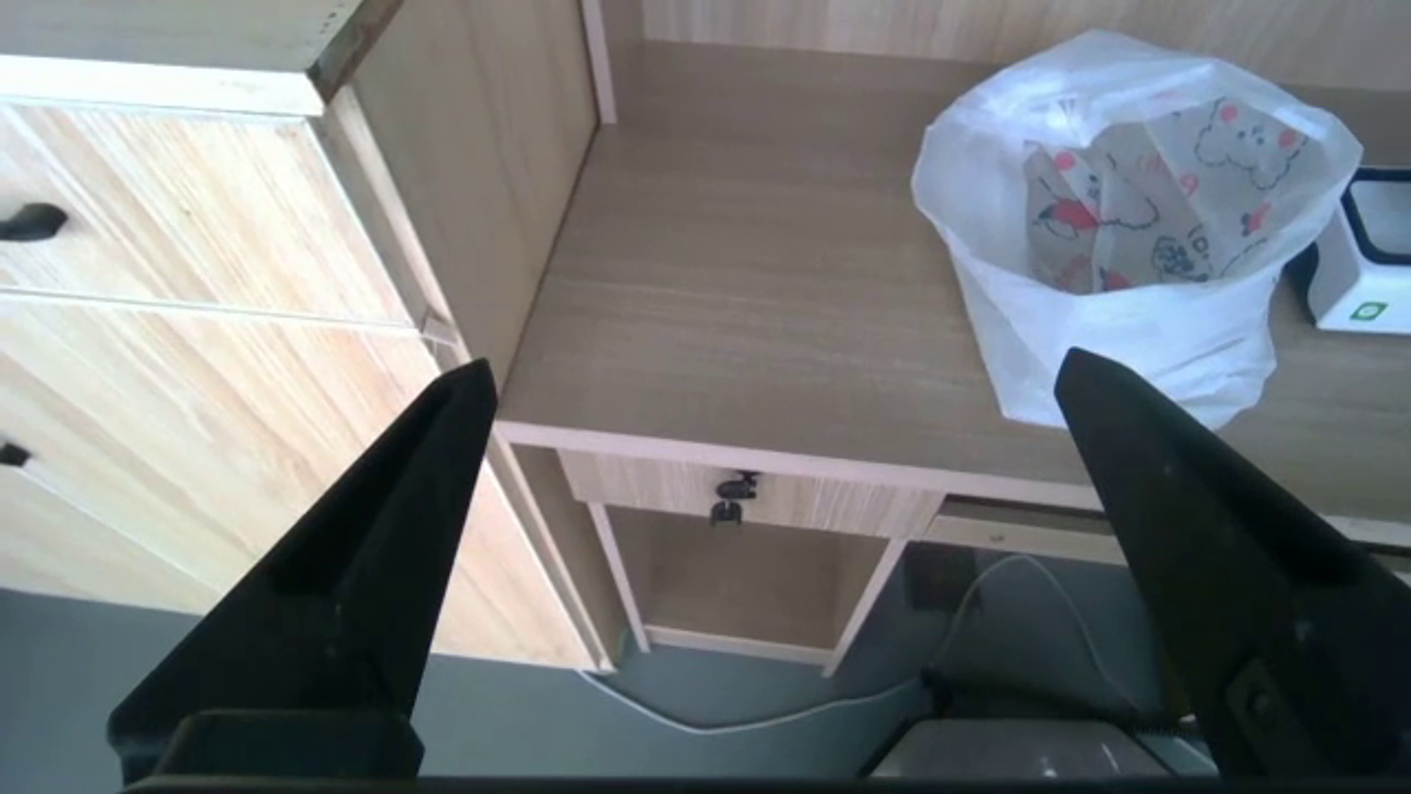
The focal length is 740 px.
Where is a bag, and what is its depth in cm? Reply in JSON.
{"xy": [1125, 221], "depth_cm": 59.0}
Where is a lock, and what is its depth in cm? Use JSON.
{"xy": [728, 497], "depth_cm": 52.0}
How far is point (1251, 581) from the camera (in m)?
0.084
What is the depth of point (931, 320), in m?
0.540
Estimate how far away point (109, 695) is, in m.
1.133
